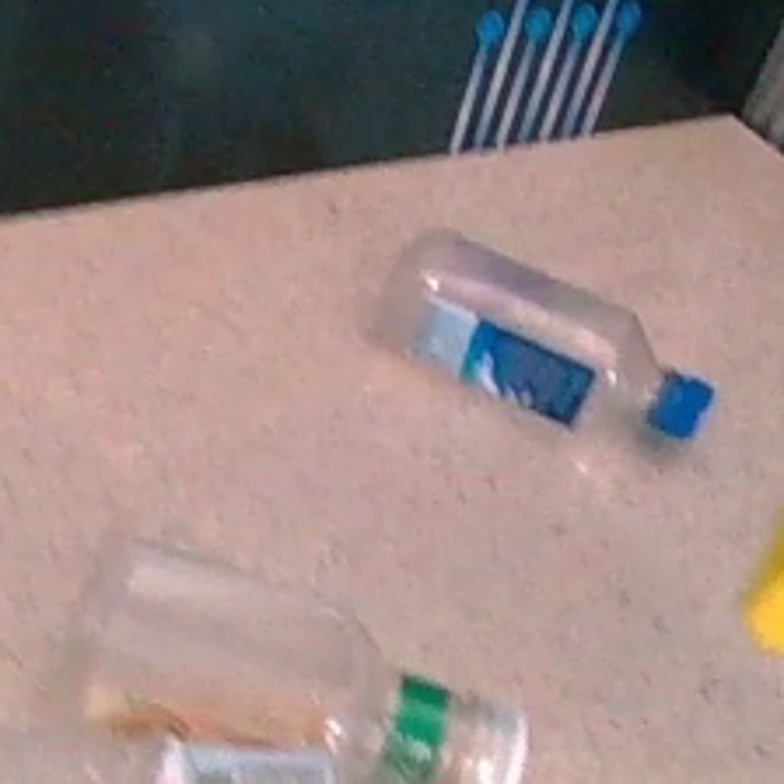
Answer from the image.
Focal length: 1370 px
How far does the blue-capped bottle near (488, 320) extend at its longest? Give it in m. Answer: 0.162
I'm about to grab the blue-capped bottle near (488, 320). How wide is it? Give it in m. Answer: 0.064
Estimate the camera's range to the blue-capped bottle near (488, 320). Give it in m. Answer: 0.647
